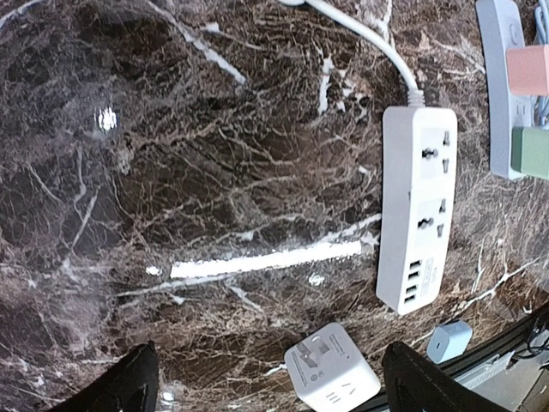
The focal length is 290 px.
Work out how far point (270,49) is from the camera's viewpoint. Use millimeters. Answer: The camera is separated from point (270,49) by 169 mm.
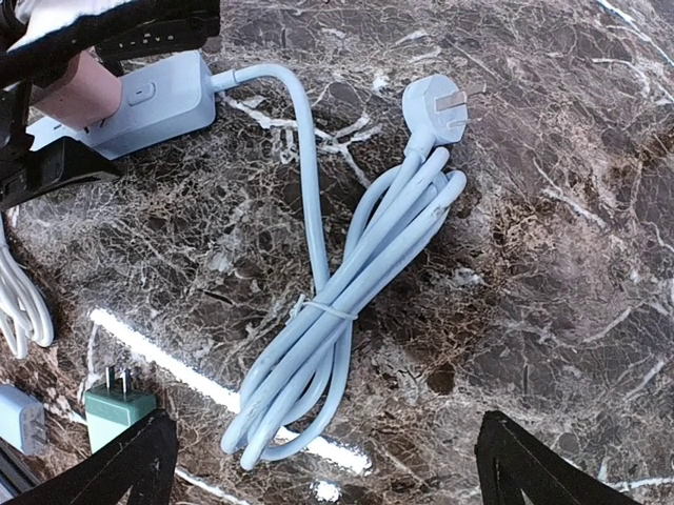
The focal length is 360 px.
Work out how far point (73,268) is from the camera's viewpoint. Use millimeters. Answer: The camera is separated from point (73,268) by 201 mm.
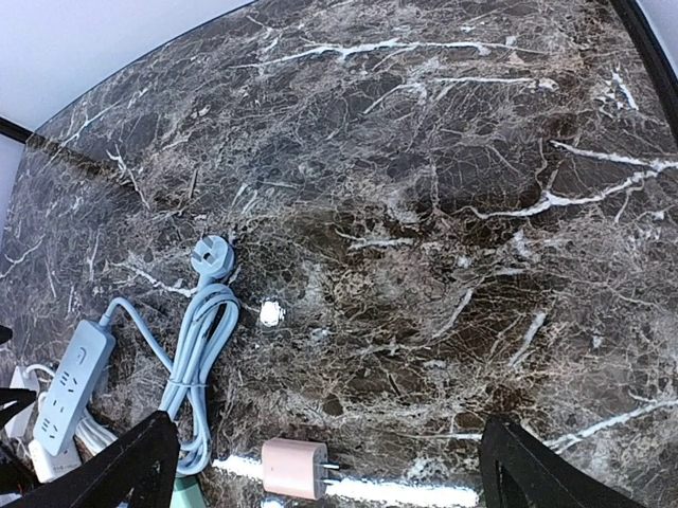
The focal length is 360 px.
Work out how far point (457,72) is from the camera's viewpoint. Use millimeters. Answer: The camera is separated from point (457,72) by 268 mm.
